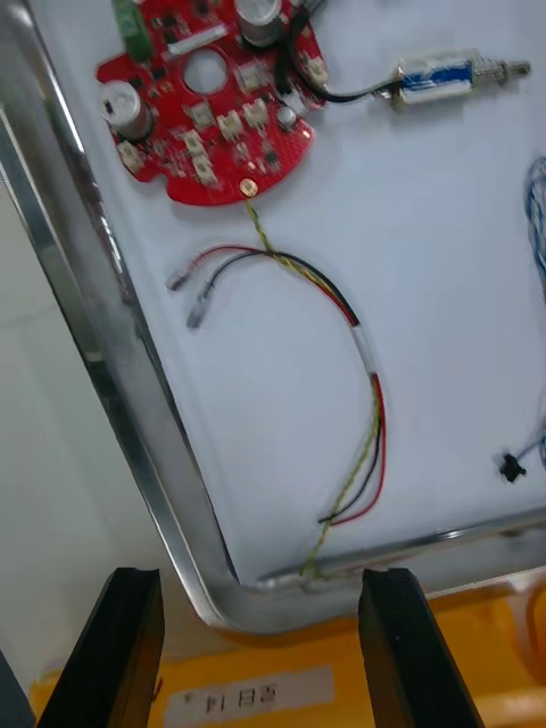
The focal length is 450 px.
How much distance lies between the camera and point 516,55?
18.0 cm

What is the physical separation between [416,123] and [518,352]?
114 mm

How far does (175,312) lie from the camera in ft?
0.698

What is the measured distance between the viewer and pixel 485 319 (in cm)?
20.9

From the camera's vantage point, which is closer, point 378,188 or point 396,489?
point 378,188

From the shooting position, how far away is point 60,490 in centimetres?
24.7

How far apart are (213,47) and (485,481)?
0.779 ft

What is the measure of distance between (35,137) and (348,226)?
0.439ft

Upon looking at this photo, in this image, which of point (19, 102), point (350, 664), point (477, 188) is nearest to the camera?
point (19, 102)

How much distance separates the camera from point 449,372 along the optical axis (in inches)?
8.50

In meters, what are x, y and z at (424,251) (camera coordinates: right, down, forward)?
(0.073, -0.050, 0.202)

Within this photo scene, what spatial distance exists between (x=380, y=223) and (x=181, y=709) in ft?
0.869

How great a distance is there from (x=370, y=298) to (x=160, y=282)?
9.7 cm

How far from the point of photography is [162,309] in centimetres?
21.3

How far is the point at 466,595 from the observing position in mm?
244

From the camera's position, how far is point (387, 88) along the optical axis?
17.6 cm

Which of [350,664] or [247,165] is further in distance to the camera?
[350,664]

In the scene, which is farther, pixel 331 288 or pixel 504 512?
pixel 504 512

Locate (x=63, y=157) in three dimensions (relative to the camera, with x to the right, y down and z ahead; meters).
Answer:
(-0.084, -0.087, 0.188)

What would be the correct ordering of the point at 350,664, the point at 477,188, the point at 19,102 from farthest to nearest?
the point at 350,664, the point at 477,188, the point at 19,102

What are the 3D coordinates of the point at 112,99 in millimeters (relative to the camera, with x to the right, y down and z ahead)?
(-57, -99, 167)

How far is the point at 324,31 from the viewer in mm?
180

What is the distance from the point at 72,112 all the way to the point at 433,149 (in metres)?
0.156
